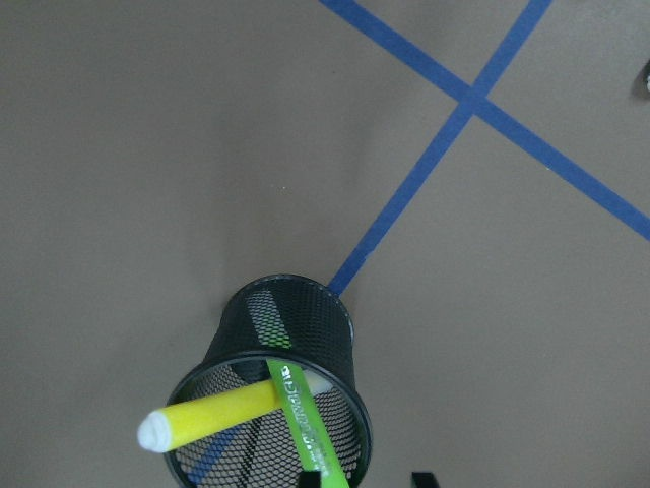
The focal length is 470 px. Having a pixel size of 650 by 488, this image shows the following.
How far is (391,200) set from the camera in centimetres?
26.5

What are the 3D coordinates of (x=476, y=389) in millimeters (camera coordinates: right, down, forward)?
(96, 94, 298)

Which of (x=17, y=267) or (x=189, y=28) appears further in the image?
(x=17, y=267)

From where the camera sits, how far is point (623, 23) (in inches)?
9.41

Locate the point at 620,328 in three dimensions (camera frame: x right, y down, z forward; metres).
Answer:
(0.180, 0.053, 0.286)

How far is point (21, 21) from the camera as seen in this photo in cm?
24.2

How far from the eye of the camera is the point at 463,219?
26.8cm

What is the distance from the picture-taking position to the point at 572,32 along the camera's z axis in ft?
0.788

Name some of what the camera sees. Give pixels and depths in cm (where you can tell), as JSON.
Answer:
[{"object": "green pen", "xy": [300, 417], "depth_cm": 21.8}, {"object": "yellow pen", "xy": [212, 415], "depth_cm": 19.8}, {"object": "black mesh cup", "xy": [279, 325]}]

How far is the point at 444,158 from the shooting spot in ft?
0.848

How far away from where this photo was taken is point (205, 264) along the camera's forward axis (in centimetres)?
27.7

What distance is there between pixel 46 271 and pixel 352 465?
0.209m

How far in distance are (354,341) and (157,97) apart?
0.180 m

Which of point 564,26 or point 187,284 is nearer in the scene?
point 564,26

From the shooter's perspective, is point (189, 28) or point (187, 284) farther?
point (187, 284)

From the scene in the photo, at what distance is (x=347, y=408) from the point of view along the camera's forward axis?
0.240 meters

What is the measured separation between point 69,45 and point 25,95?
37 millimetres

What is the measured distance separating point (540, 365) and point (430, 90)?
0.596ft
